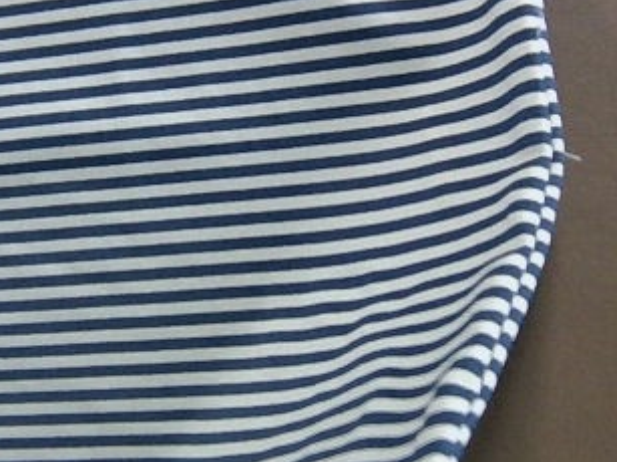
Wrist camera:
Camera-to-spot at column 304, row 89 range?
~0.241 m
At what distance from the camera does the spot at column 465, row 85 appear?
~0.234 m
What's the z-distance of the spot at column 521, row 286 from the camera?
~0.213 m
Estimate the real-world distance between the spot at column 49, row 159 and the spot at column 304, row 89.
~0.073 m
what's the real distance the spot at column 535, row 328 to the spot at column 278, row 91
~0.089 m
